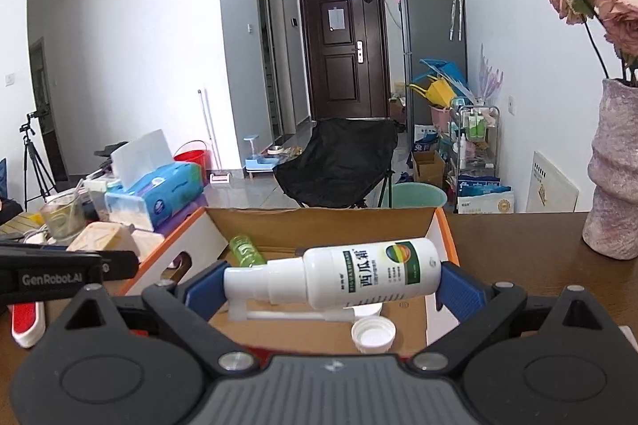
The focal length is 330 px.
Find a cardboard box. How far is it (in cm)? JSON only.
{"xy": [428, 167], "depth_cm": 209.9}
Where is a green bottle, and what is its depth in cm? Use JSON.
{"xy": [246, 253], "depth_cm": 40.3}
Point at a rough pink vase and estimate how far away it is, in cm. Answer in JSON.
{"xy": [619, 181], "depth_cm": 30.5}
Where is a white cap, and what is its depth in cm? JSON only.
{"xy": [372, 333], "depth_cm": 29.1}
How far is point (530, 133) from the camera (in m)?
1.313
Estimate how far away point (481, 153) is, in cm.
182.1
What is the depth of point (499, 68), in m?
1.696
